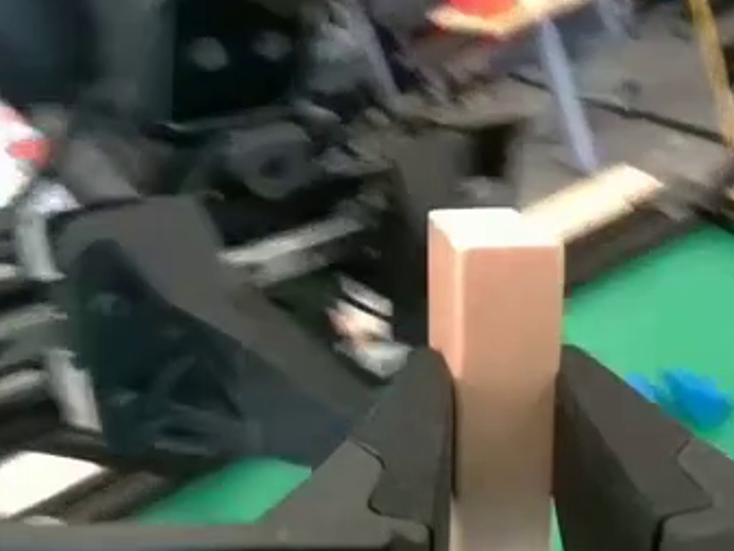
Tell me how far into the scene point 44,92 sits, measured from the camera. Round it.
Its depth is about 0.22 m.
Tell me how far into the scene point 201,334 sits, measured from the camera. Round it.
Its depth is about 0.15 m.
Tell me how far into the scene point 480,403 sits, measured from the camera. Round it.
Its depth is about 0.09 m.
Tell me how far into the scene point 155,277 sits, measured from the camera. Round it.
Its depth is about 0.15 m.
Tell me how far into the scene point 199,168 sits, measured from the camera. Round it.
Its depth is about 0.19 m.
Tell me how far into the scene point 131,325 sits, measured from the camera. Round it.
Its depth is about 0.16 m.
